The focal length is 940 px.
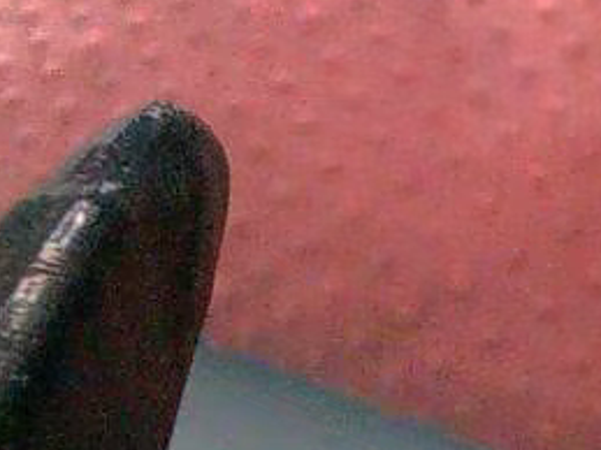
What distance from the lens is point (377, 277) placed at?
1.092 ft

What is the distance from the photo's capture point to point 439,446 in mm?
373

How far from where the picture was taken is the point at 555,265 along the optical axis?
1.033 ft

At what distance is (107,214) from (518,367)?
26.4 centimetres

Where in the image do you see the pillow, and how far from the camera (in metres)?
(386, 135), 0.338 metres

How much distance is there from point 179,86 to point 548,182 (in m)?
0.148

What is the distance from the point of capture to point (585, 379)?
314 millimetres

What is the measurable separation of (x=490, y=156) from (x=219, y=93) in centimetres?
10.8

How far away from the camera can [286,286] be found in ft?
1.139

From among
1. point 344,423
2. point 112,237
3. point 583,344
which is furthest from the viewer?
point 344,423

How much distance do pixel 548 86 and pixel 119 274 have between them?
27.9cm

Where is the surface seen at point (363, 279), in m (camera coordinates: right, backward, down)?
(0.022, -0.335, 0.019)

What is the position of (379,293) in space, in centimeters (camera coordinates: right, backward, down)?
(2.8, -33.3, 2.4)

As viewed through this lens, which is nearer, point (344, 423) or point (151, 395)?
point (151, 395)

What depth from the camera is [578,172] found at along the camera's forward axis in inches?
12.51

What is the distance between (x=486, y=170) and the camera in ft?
1.067

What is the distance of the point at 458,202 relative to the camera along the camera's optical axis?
325mm

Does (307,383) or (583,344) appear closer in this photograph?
(583,344)
